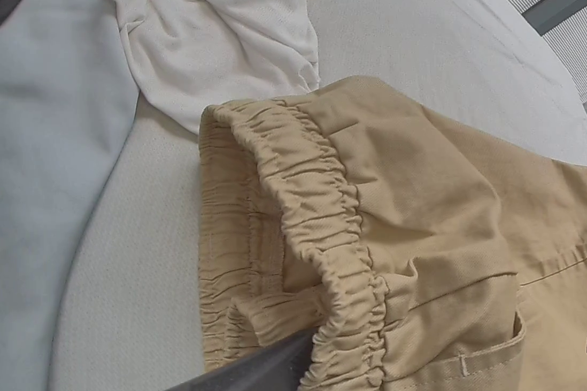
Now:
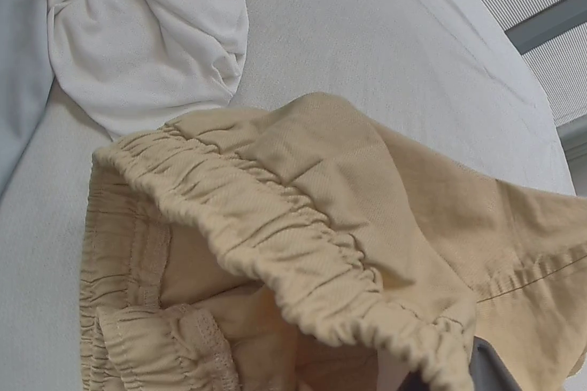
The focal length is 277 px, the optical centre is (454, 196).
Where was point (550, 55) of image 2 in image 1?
[568, 32]
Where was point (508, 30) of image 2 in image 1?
[525, 13]
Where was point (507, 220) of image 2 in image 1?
[566, 197]
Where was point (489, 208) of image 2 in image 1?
[552, 186]
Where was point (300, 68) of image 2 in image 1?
[365, 71]
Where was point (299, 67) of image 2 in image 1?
[364, 69]
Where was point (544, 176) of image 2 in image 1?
[579, 153]
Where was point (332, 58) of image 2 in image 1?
[388, 59]
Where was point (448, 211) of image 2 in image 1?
[517, 187]
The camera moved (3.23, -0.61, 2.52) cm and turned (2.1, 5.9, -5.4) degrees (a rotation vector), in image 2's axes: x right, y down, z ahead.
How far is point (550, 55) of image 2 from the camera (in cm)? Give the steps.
Match in image 1: (568, 32)
Lens distortion: too large to triangulate
Estimated depth ~ 137.7 cm
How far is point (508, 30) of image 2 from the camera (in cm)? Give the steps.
Match in image 1: (525, 13)
Lens distortion: too large to triangulate
Estimated depth ~ 132.8 cm
